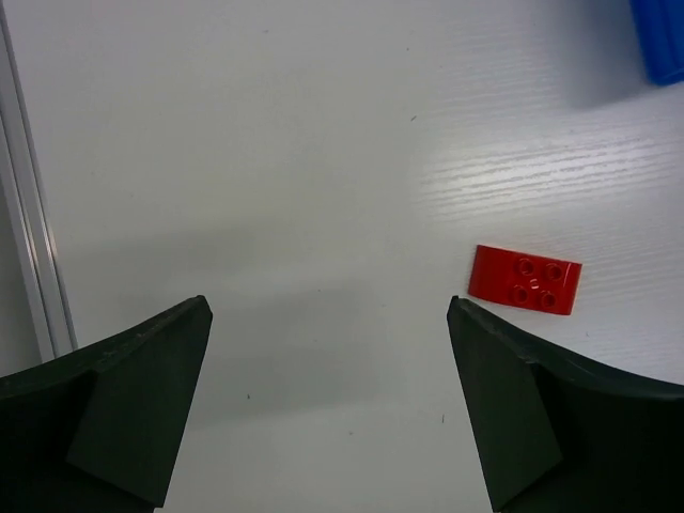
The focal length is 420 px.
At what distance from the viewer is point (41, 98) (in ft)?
0.853

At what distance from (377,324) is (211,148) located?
150 mm

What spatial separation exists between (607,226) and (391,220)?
130 mm

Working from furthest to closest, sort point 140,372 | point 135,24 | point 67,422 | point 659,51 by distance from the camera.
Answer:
point 135,24 > point 659,51 > point 140,372 > point 67,422

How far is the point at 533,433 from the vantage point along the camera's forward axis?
0.085 metres

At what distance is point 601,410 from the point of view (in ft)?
0.206

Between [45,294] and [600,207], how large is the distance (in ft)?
1.167

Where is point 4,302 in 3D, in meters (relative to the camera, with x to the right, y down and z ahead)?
(-0.231, 0.031, 0.281)

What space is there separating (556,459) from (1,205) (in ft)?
1.095

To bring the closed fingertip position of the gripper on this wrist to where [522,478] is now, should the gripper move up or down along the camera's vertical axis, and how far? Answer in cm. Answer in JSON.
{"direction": "down", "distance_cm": 3.0}

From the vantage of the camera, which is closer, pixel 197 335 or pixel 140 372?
pixel 140 372

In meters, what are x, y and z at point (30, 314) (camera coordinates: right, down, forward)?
(-0.211, 0.039, 0.277)

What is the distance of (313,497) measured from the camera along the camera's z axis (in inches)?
10.80

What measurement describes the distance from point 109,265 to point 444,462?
0.819 feet

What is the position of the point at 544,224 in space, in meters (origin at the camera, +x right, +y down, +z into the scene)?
(0.120, -0.019, 0.252)

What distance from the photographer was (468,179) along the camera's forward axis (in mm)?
252

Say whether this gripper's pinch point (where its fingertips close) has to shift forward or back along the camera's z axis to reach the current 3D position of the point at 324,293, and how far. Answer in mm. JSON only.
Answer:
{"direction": "forward", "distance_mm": 113}

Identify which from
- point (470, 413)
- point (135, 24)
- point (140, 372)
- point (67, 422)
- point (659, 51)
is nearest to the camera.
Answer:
point (67, 422)

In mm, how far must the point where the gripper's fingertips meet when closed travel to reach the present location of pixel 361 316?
116

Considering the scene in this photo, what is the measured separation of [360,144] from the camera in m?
0.253

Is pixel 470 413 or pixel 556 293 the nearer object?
pixel 470 413

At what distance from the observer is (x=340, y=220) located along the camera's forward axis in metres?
0.258

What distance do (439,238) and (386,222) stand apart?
34 millimetres

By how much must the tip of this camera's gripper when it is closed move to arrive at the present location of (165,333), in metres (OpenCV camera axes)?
(-0.043, 0.003, -0.034)

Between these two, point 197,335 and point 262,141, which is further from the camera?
point 262,141

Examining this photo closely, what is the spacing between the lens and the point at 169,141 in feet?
0.848

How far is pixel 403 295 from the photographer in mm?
260
